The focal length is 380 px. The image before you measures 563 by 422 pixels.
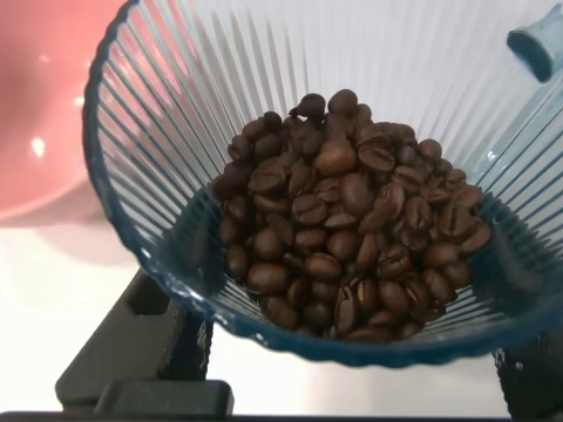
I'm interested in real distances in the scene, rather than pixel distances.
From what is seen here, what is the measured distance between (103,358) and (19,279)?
0.388 ft

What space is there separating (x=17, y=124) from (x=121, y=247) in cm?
8.8

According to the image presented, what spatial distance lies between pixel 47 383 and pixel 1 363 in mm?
21

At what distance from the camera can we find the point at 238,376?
142 millimetres

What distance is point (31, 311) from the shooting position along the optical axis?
159 mm

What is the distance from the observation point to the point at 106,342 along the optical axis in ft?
0.247

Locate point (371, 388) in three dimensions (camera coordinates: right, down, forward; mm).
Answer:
(33, 65, 135)

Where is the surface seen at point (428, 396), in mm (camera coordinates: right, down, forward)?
(53, 67, 132)

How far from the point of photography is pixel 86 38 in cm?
19.9

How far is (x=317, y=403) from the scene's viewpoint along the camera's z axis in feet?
0.443

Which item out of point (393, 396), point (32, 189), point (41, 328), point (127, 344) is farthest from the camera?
point (32, 189)

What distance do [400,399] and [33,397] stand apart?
134 mm

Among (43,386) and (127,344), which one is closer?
(127,344)

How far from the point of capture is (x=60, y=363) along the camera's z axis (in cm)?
15.0

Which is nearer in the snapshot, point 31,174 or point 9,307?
point 9,307

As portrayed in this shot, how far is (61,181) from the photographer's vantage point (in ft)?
0.600

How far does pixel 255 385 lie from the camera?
14.0cm
